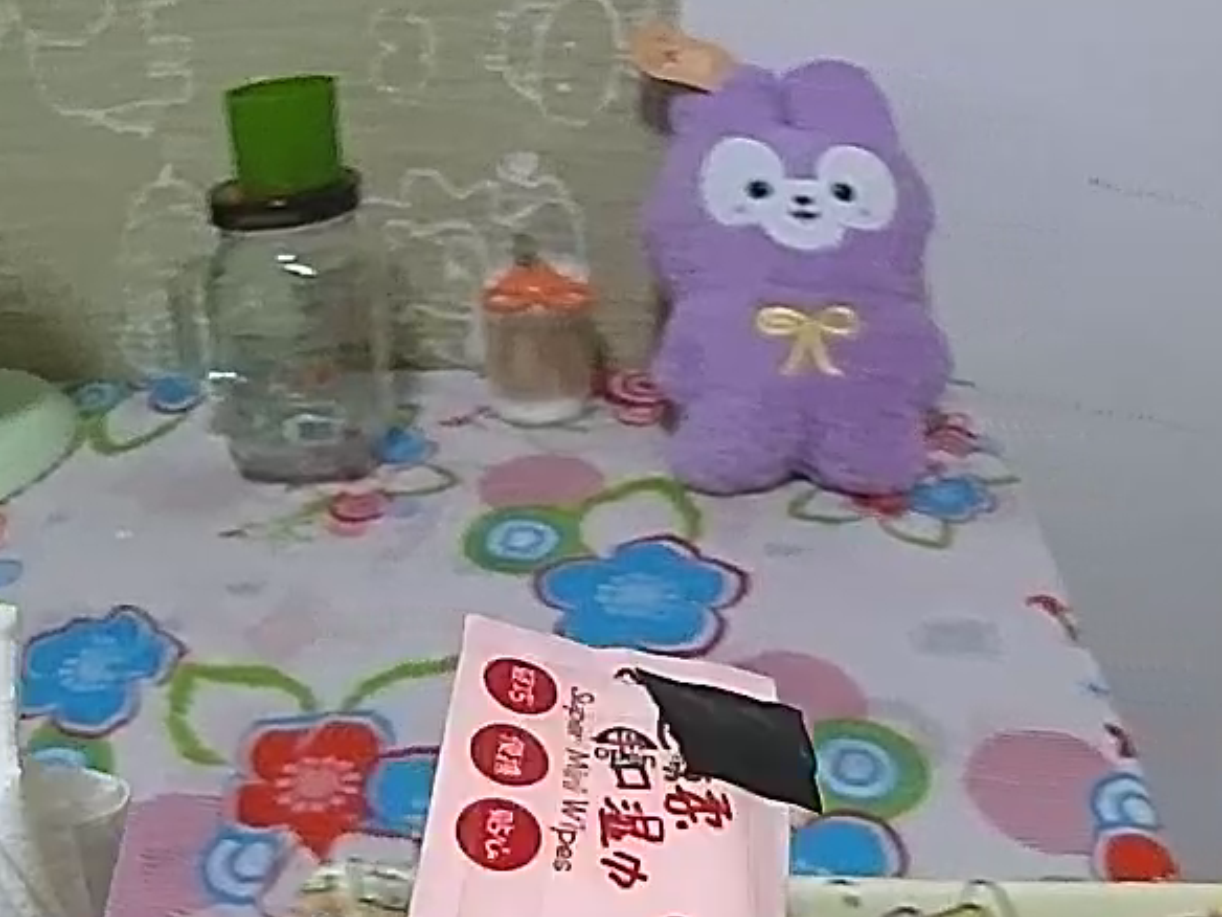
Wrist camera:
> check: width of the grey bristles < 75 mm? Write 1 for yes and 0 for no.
I can't tell, because I don't see any grey bristles.
